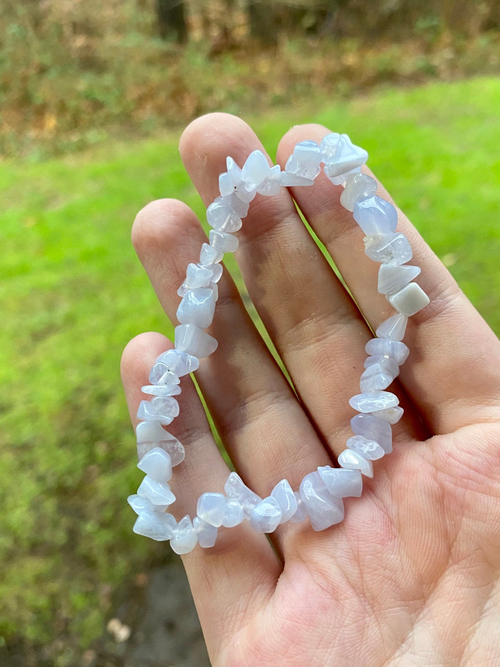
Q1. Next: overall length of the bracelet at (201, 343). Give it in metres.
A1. ~0.08 m

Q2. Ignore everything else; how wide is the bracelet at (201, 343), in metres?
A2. ~0.04 m

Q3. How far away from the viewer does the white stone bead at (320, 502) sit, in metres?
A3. ~0.13 m

